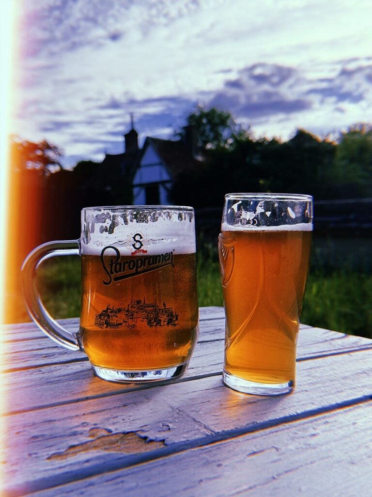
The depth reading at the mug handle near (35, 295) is 62.5 cm.
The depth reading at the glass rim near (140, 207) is 57.9 cm.
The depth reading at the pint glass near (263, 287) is 58.1 cm.
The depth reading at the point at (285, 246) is 58.1 cm.
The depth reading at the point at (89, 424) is 52.4 cm.
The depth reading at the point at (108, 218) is 58.5 cm.
